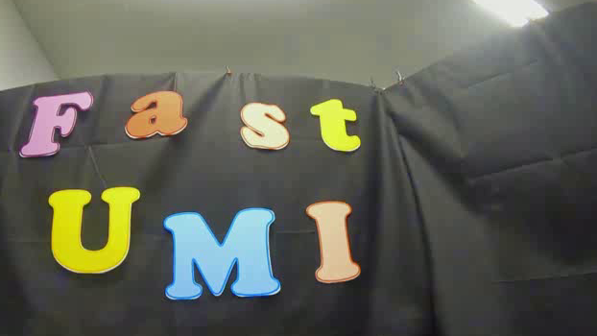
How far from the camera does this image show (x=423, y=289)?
3.056ft

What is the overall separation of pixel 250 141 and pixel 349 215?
1.468 feet

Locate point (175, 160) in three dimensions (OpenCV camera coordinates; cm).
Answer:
(-39.4, -3.8, 95.1)

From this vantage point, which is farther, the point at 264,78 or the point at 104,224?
the point at 264,78

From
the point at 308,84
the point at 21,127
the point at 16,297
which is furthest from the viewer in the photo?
the point at 308,84

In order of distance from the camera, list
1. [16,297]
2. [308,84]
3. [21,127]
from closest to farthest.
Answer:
[16,297] → [21,127] → [308,84]

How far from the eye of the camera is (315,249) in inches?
37.54

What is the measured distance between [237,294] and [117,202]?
49.4cm

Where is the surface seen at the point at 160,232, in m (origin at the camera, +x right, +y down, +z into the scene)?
(-0.405, 0.210, 0.830)

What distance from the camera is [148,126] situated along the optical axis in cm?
98.4

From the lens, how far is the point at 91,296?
26.28 inches

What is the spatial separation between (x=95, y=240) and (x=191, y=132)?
0.52 meters

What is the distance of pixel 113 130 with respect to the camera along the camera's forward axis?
936mm

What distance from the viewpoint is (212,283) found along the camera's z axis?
804 mm

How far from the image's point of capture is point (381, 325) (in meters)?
0.88

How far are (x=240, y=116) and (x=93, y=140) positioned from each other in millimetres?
531

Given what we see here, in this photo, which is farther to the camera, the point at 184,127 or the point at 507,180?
the point at 184,127

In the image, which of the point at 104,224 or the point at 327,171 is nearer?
the point at 104,224

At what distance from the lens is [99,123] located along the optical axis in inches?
36.69

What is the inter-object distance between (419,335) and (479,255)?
37.3cm

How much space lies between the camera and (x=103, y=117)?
3.106 feet

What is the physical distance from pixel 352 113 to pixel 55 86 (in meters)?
1.25

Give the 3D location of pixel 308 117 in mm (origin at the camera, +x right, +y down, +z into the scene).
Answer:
(43, -226, 1191)
